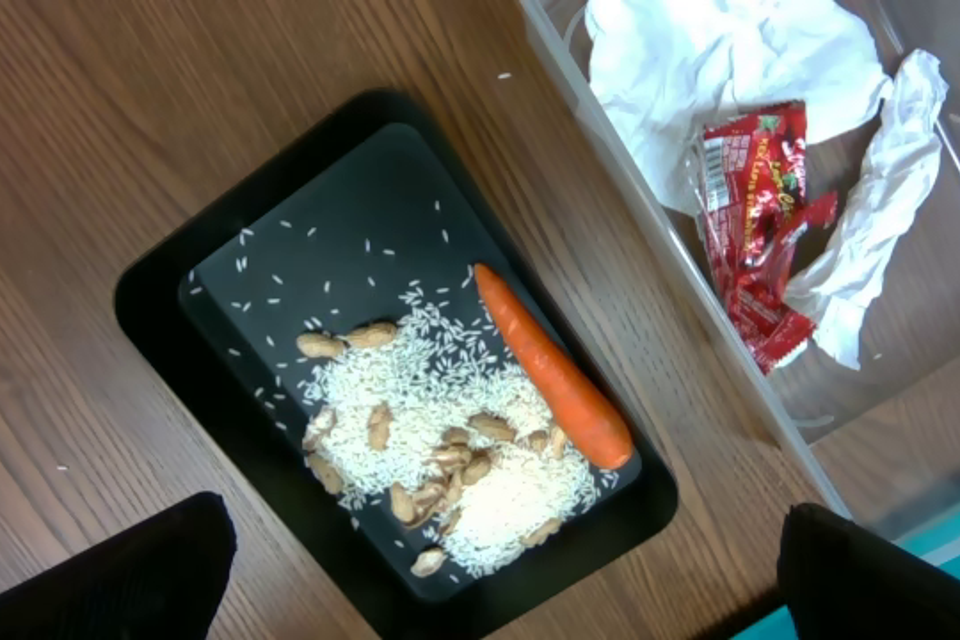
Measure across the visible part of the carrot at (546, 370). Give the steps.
Real size ≈ 12.0 cm
Endpoints: (480, 294), (624, 461)
Size in the image = sqrt((624 - 480)^2 + (461 - 294)^2) = 221 px
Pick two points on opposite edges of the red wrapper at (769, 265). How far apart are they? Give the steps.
Real size ≈ 13.0 cm
Endpoints: (769, 107), (769, 368)
Size in the image = 368 - 107 = 261 px
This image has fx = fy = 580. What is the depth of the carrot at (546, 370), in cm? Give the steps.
Distance = focal length * real size / size in the image = 580 * 12.0 / 221 = 31.5 cm
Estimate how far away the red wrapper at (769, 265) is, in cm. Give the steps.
Distance = focal length * real size / size in the image = 580 * 13.0 / 261 = 28.9 cm
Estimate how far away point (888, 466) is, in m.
0.351
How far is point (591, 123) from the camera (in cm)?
30.1
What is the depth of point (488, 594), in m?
0.354
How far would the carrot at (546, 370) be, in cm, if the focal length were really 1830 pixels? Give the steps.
Distance = focal length * real size / size in the image = 1830 * 12.0 / 221 = 99.4 cm
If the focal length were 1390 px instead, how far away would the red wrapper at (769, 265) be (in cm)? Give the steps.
Distance = focal length * real size / size in the image = 1390 * 13.0 / 261 = 69.2 cm
